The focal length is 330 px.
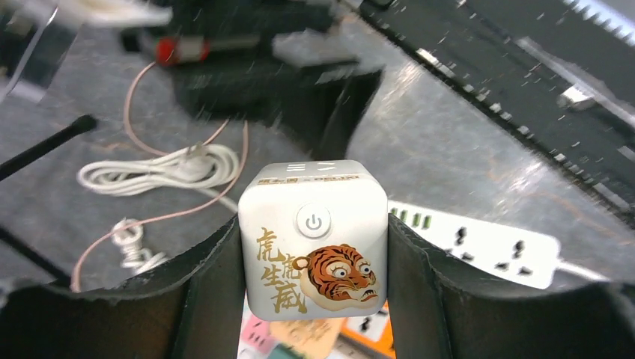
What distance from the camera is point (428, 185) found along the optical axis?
32.7 centimetres

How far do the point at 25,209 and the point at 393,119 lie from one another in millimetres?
493

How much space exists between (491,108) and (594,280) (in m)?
0.186

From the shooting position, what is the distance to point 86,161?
41.1 cm

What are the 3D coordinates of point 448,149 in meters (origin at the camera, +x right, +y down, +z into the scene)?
(0.126, -0.032, 0.323)

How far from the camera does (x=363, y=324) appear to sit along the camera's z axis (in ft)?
1.021

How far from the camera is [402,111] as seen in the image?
33.2 centimetres

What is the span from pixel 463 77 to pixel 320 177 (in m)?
0.256

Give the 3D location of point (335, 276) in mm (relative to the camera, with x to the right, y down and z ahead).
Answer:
(5, 36, 123)

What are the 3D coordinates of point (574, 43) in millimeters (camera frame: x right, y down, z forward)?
(232, -127, 296)

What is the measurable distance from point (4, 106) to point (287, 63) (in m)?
0.515

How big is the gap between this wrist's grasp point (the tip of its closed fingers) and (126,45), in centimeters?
15.2

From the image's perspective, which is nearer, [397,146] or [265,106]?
[265,106]

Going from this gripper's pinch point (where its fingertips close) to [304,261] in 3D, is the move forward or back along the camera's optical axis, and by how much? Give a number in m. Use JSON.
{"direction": "back", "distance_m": 0.028}

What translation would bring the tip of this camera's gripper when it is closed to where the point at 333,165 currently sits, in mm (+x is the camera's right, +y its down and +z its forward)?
(7, -25, 0)

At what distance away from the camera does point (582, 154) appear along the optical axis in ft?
0.978

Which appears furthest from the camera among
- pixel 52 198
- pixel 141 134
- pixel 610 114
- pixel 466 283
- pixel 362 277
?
pixel 52 198

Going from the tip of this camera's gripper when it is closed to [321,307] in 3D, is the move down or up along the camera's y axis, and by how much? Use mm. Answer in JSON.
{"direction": "down", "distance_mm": 31}

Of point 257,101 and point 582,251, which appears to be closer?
point 257,101

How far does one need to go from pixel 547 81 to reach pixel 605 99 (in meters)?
0.050

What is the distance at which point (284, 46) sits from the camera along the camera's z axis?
35.6cm

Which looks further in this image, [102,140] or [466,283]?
[102,140]

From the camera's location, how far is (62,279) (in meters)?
0.380

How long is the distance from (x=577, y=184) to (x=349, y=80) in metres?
0.270

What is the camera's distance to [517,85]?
1.010ft

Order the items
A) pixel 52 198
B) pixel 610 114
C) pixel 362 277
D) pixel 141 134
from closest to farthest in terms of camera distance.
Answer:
pixel 362 277 → pixel 610 114 → pixel 141 134 → pixel 52 198

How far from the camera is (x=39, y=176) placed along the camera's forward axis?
0.427 metres
